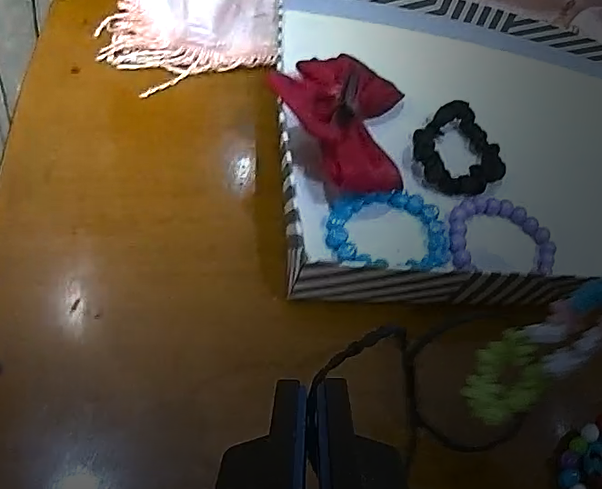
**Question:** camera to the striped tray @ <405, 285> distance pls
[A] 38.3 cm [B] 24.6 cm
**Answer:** B

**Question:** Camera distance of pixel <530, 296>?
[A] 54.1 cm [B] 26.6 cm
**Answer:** B

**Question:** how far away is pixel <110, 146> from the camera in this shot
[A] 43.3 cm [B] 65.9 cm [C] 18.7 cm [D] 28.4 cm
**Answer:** D

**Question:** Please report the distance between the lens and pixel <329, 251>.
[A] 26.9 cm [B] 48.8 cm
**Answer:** A

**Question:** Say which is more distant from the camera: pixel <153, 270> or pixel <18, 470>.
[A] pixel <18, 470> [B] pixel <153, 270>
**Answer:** B

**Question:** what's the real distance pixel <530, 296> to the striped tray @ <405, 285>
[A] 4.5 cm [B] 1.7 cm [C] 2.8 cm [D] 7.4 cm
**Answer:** D

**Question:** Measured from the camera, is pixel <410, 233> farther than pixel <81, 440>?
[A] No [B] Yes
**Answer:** B

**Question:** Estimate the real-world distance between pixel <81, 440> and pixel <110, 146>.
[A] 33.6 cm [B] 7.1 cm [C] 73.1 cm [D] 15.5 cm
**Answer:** D

